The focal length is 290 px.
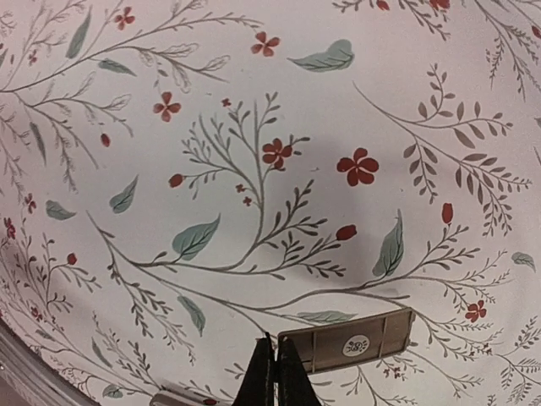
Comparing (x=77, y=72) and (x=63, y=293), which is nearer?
(x=77, y=72)

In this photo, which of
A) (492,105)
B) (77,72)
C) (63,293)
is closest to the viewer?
(492,105)

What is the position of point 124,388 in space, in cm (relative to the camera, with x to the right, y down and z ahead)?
(-11.6, 14.8, 17.4)

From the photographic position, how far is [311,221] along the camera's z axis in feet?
0.416

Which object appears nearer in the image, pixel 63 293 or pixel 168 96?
pixel 168 96

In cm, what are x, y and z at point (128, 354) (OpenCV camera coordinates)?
(-9.9, 10.6, 16.3)

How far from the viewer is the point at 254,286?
137mm

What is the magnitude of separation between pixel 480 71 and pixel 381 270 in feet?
0.350

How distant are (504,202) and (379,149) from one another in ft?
0.237

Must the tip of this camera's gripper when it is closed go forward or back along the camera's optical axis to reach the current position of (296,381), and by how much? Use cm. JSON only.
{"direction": "back", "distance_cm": 2.8}

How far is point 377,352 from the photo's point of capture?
0.342 ft

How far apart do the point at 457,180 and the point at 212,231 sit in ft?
0.386

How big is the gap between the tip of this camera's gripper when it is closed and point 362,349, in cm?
3.7

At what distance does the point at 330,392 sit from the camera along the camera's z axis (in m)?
0.144

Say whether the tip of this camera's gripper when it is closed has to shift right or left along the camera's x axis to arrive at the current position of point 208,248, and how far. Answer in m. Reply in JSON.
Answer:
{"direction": "left", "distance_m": 0.032}

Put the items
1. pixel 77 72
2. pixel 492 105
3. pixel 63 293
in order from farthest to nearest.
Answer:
pixel 63 293 > pixel 77 72 > pixel 492 105

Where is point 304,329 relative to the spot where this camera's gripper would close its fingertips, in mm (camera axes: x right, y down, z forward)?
(11, -4, 8)

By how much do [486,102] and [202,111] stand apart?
0.439ft

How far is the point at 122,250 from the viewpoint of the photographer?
5.76 inches

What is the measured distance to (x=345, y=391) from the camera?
0.142m

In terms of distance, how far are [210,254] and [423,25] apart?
0.490 ft

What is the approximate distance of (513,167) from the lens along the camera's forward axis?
106 millimetres

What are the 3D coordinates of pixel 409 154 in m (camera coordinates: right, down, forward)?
(0.060, -0.020, 0.115)

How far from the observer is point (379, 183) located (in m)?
0.119

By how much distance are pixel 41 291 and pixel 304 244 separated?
20.7 cm

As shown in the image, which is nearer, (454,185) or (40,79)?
(454,185)

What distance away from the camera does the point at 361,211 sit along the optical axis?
12.3 centimetres
